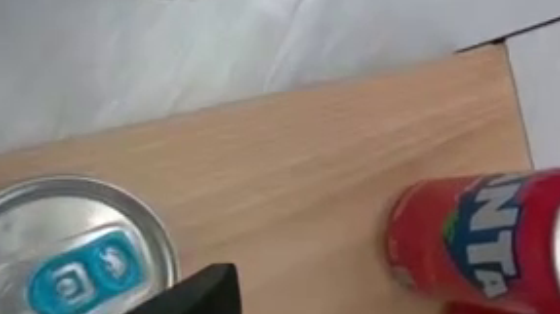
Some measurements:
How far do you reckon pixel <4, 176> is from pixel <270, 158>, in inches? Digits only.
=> 4.4
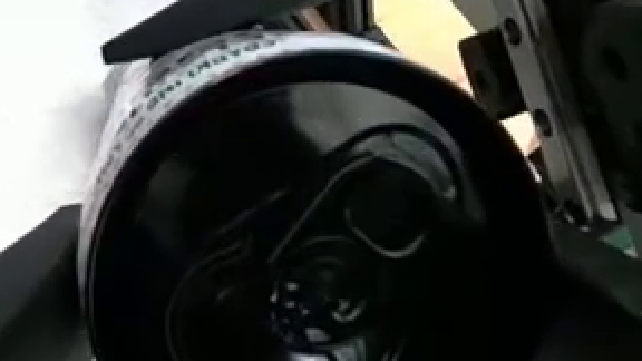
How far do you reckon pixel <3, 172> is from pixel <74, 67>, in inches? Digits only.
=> 3.3
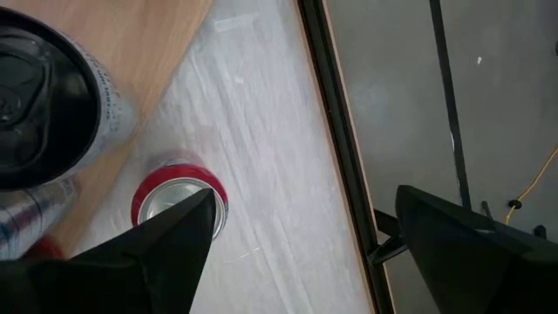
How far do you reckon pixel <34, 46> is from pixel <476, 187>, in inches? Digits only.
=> 84.0
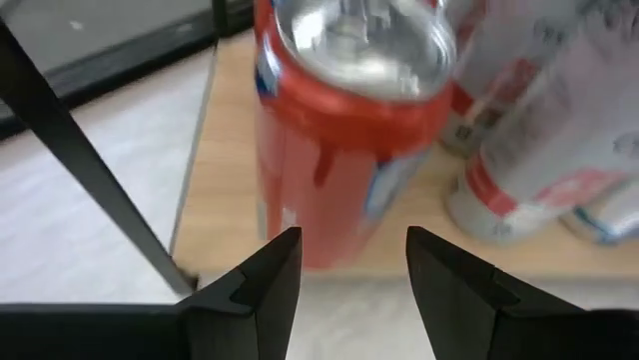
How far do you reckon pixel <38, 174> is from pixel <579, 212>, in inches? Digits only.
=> 14.6
